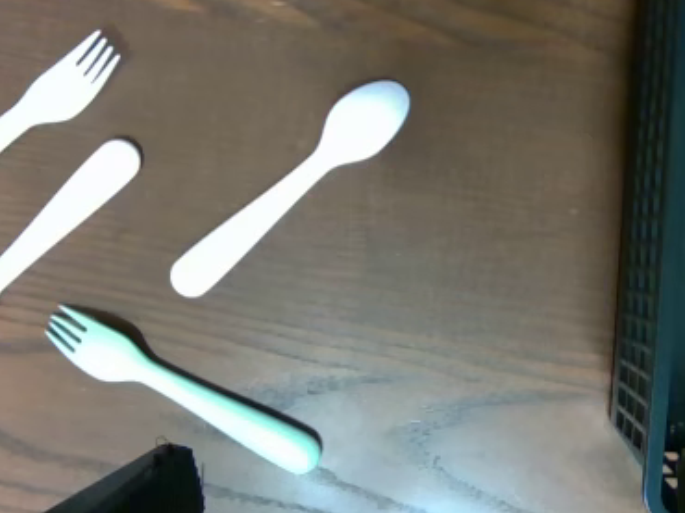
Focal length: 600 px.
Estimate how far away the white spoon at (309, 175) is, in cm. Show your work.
True span ≈ 15.8 cm
Opposite edges: (188, 295), (400, 86)
Apparent span = √((400 - 188)² + (295 - 86)²) = 298 px
Depth = focal length × true span / apparent span = 600 × 15.8 / 298 = 31.8 cm
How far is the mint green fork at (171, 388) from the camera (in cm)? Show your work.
True span ≈ 15.9 cm
Opposite edges: (49, 324), (316, 465)
Apparent span = √((316 - 49)² + (465 - 324)²) = 302 px
Depth = focal length × true span / apparent span = 600 × 15.9 / 302 = 31.6 cm
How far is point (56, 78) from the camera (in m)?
0.309
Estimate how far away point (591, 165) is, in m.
0.329
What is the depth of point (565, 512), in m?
0.333
